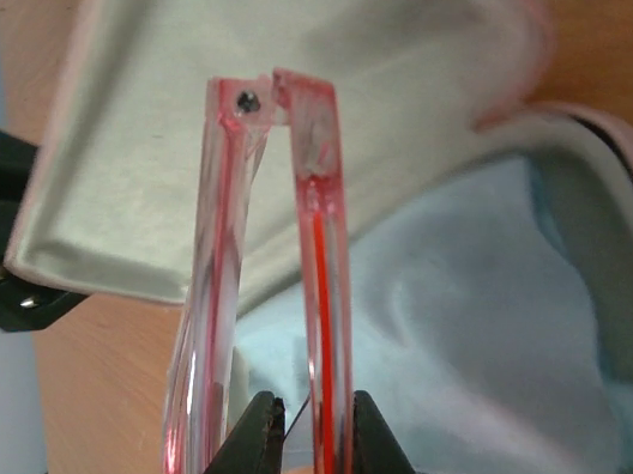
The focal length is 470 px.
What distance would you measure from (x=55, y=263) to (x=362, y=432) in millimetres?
136

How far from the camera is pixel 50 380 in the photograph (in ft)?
1.74

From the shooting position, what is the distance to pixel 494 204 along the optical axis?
0.10 meters

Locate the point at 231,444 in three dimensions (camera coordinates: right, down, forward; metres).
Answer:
(-0.013, 0.031, 0.069)

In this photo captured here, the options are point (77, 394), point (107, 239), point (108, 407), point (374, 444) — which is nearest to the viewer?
point (374, 444)

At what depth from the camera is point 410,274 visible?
0.11m

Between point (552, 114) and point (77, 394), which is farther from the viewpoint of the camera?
point (77, 394)

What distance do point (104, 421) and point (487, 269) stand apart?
0.37 meters

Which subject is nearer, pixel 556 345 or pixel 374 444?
pixel 374 444

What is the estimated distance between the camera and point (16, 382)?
0.63 meters

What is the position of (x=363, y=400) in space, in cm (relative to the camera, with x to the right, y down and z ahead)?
(0.9, 3.1, 8.7)

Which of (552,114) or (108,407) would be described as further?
(108,407)

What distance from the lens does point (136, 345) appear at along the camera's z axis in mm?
293

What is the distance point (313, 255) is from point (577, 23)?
0.07m

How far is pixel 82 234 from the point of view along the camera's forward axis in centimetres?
15.8

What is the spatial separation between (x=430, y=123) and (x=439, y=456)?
7.8cm

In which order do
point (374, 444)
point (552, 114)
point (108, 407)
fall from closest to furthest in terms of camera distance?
point (374, 444) → point (552, 114) → point (108, 407)

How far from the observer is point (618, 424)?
0.290 ft

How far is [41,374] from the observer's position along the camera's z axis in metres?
0.57

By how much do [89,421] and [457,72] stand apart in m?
0.44

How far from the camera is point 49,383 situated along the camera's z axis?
540mm

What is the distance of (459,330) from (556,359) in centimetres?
2.0

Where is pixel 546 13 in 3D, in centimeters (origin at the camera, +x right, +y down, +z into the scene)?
(4.5, -4.4, 9.4)
